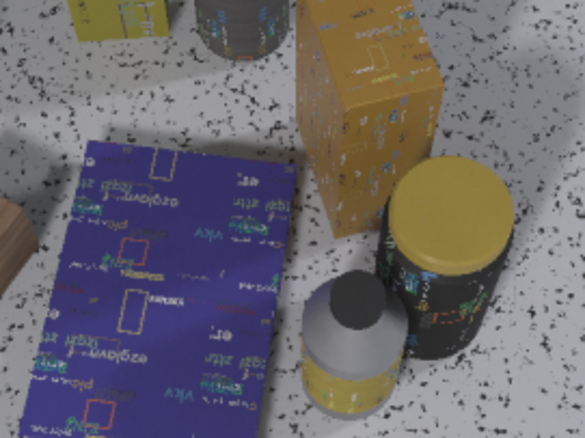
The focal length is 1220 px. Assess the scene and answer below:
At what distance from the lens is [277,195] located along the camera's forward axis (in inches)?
31.64

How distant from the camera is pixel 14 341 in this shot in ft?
2.56

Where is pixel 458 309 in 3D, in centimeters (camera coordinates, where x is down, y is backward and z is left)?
(5.2, -69.4, -9.5)

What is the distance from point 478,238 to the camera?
650 mm

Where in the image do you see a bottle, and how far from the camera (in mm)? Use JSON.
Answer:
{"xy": [352, 346], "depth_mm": 666}

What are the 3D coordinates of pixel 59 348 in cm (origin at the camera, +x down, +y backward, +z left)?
(8.0, -75.6, 14.5)

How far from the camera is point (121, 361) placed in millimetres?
753

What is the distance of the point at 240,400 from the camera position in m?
0.74

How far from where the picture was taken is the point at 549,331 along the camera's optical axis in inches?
30.83

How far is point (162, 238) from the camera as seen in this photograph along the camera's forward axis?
79.0 centimetres

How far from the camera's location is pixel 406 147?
0.72 meters
